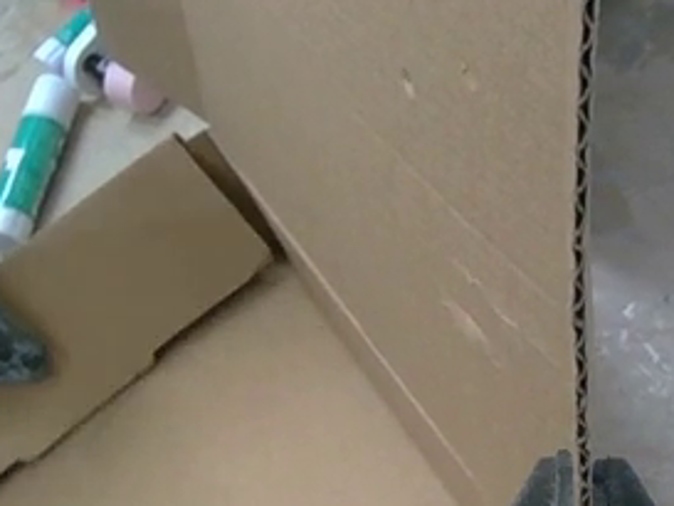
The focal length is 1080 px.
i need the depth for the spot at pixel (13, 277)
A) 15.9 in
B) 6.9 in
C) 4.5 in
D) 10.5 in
A)
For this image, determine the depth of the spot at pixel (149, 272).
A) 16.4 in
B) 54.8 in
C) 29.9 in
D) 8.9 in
A)
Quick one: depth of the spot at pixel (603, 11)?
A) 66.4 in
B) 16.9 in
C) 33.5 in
B)
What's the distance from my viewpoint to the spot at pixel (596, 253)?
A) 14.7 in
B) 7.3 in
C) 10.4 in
A)
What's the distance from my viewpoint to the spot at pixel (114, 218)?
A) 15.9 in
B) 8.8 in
A)
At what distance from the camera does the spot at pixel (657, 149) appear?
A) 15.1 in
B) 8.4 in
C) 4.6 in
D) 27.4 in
A)
